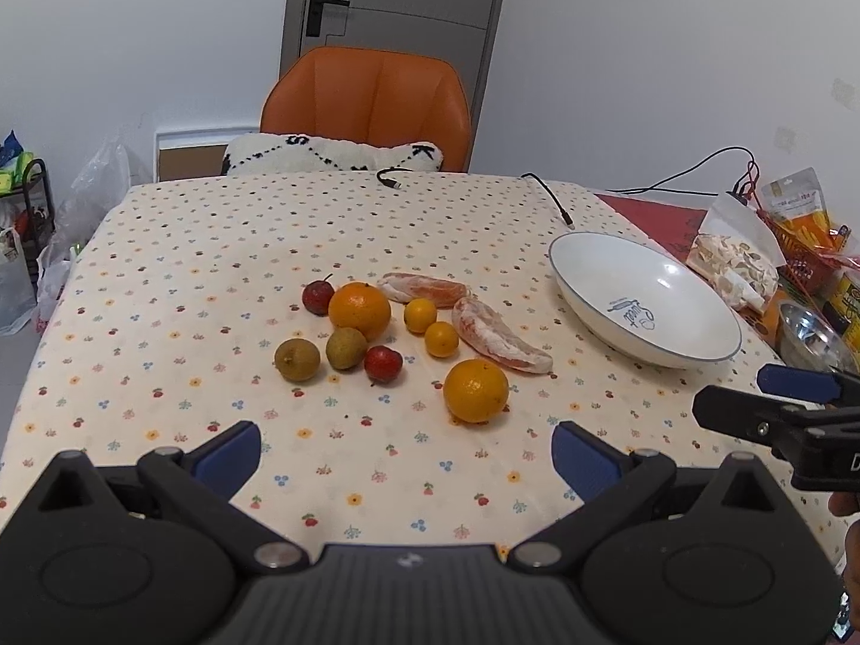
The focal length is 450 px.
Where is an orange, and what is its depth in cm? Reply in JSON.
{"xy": [358, 305], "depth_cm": 29.0}
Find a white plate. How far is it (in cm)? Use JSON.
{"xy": [650, 307], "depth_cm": 40.2}
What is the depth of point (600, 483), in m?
0.10
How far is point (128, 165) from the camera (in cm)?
127.1
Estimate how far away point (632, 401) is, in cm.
29.5
